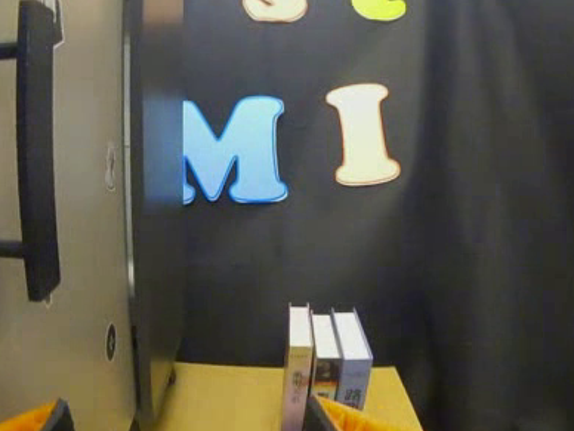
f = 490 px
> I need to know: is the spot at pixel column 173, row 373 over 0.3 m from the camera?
Yes
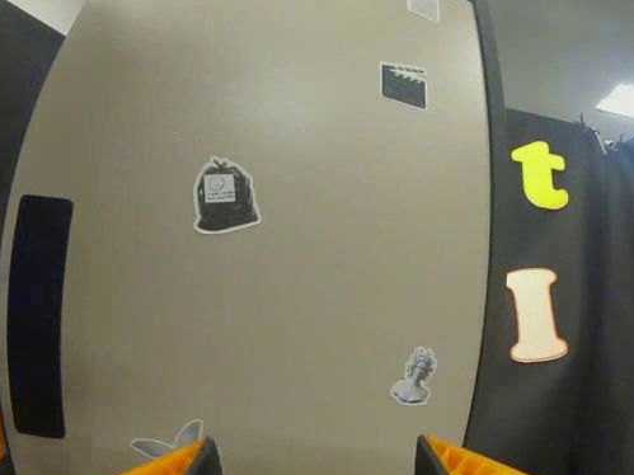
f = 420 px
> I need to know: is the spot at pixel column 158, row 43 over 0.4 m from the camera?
No
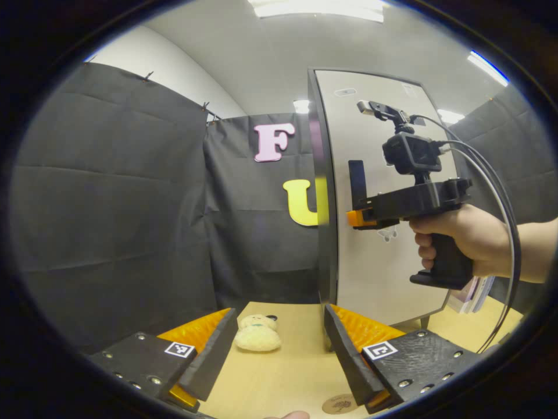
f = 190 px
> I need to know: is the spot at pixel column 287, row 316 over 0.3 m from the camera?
Yes
